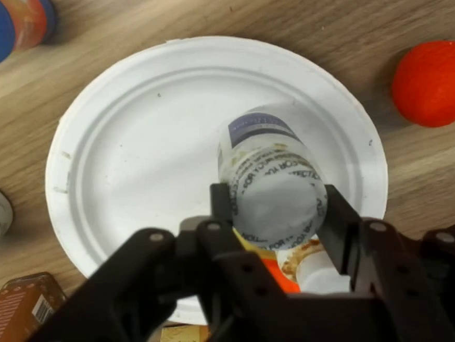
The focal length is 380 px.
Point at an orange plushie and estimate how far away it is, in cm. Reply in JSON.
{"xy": [439, 84], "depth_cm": 18.9}
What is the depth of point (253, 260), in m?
0.10
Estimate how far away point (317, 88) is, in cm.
21.0
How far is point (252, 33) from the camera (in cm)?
21.8
